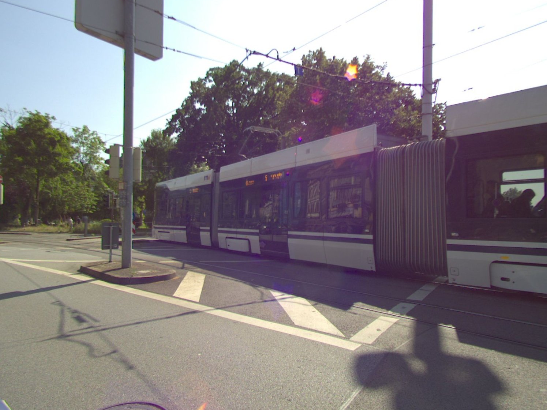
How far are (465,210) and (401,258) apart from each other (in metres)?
1.74

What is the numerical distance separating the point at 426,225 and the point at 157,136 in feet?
219

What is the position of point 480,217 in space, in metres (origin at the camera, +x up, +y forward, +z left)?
(-0.21, 6.61, -3.74)

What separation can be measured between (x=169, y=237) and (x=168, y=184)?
9.69 ft

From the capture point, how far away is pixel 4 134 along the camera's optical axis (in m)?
46.5

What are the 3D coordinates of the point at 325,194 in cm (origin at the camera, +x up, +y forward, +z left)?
(37, 1322, -189)

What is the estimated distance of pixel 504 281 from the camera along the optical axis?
6411 millimetres

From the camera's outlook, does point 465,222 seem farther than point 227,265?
No

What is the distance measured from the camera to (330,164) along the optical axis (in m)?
9.81

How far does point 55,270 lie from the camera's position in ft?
36.8

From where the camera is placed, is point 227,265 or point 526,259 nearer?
point 526,259

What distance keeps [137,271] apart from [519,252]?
27.6 ft

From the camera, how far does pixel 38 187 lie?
4383 centimetres

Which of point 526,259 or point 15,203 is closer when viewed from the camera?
point 526,259

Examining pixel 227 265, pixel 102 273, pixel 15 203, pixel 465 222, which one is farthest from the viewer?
pixel 15 203

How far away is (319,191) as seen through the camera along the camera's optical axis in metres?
13.1

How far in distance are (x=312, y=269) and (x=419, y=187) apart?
4.16 metres

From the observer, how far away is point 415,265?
7.80 meters

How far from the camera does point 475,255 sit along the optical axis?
22.7 feet

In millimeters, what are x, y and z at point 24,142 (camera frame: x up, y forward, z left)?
(7099, 42167, 28914)

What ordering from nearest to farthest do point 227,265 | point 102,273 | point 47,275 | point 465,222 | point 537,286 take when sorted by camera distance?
point 537,286 < point 465,222 < point 102,273 < point 47,275 < point 227,265

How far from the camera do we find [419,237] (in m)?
7.74

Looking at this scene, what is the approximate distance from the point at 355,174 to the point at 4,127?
2259 inches
